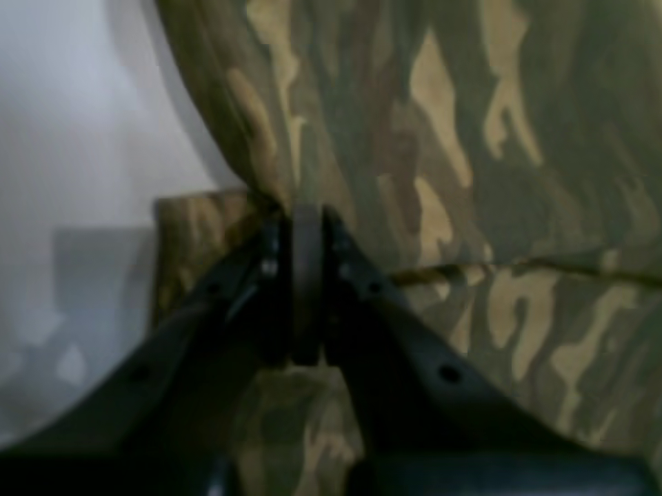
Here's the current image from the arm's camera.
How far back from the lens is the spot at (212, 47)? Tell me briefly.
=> It's 11.1 centimetres away.
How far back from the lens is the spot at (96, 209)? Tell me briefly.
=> It's 12.6 centimetres away.
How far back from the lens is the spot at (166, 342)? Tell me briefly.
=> It's 6.7 centimetres away.
